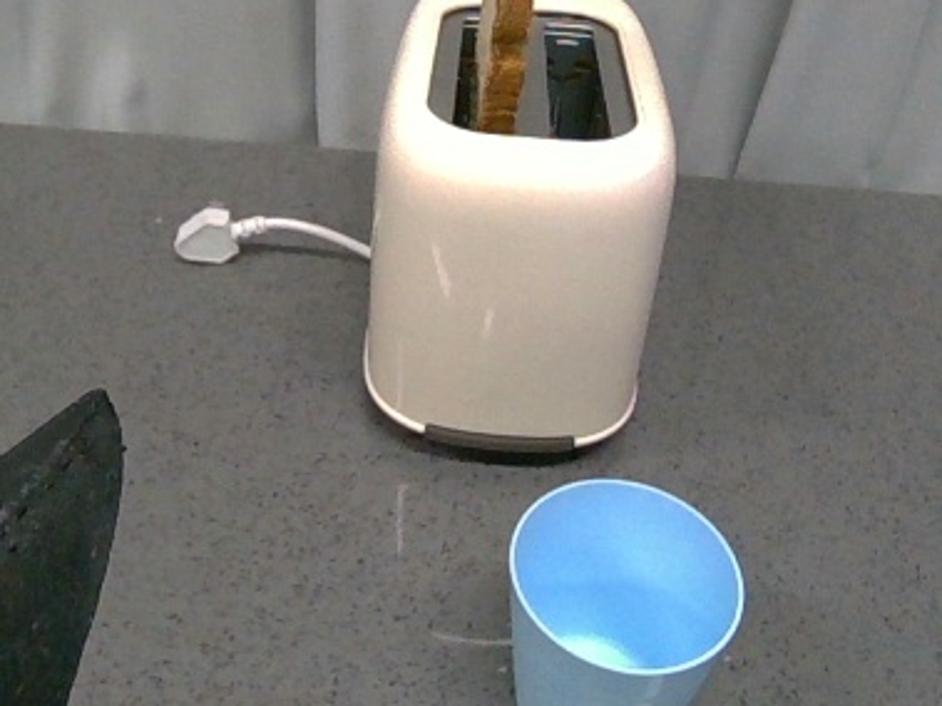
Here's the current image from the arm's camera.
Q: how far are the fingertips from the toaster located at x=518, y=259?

30.7 cm

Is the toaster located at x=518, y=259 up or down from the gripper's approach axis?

down

